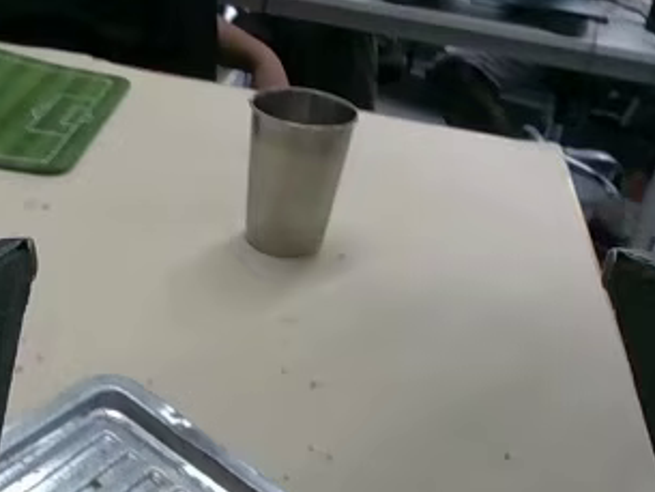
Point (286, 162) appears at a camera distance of 46.9 centimeters.
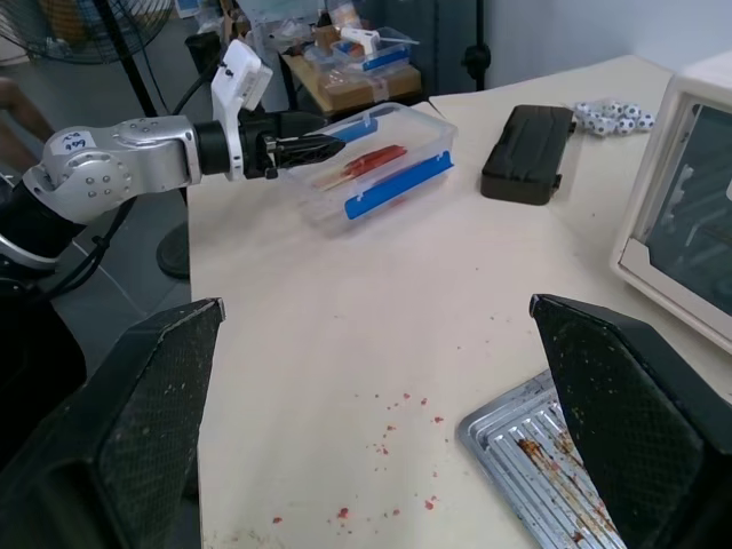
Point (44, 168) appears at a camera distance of 36.7 centimeters.
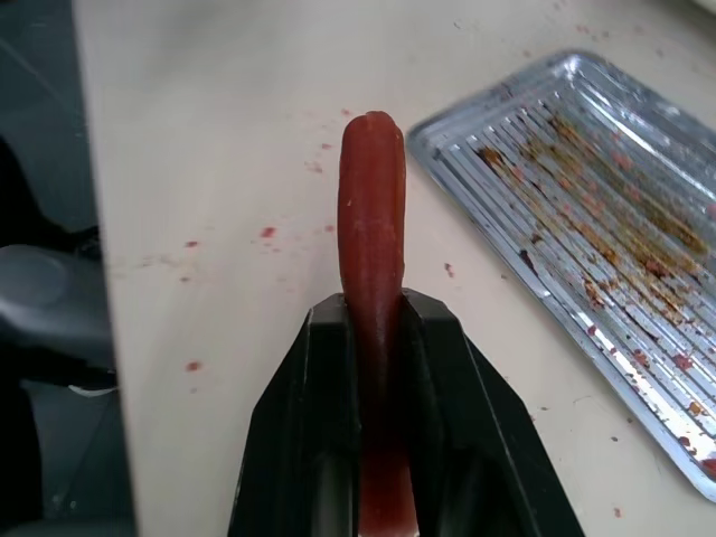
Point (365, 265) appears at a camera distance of 8.6 centimeters.
